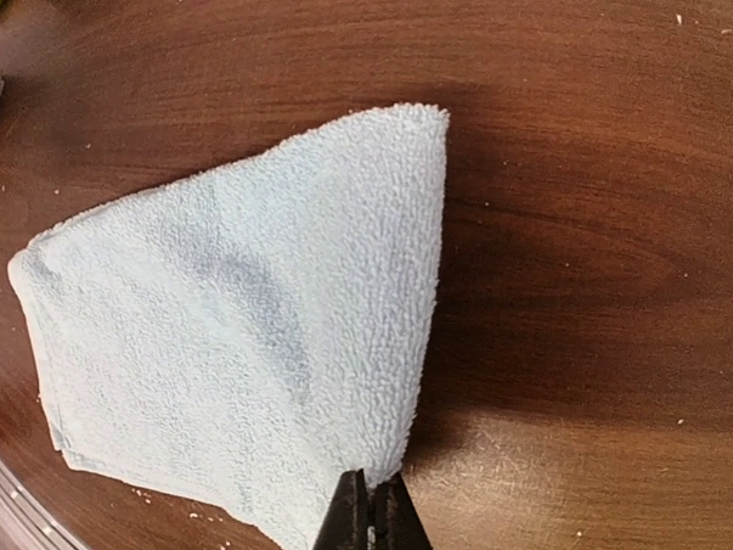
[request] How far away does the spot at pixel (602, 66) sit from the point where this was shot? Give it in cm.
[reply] Approx. 12.6 centimeters
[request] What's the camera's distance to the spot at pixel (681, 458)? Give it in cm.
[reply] Approx. 11.6 centimeters
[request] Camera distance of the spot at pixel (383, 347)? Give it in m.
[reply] Approx. 0.116 meters
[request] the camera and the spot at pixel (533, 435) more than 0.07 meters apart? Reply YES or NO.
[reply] YES
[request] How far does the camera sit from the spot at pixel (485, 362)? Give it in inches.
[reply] Approx. 5.6 inches
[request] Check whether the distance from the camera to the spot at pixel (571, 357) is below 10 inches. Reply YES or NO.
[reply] YES
